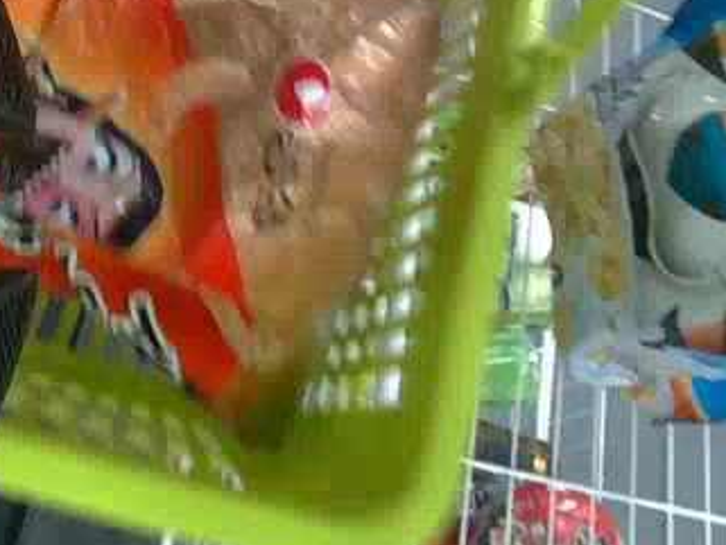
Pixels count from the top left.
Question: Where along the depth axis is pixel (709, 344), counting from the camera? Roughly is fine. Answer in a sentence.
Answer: The camera depth at pixel (709, 344) is 414 millimeters.

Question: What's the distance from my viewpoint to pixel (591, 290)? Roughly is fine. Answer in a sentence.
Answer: Pixel (591, 290) has a depth from the camera of 470 millimeters.

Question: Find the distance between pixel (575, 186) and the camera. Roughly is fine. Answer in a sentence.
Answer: The distance from the camera to pixel (575, 186) is 492 millimeters.

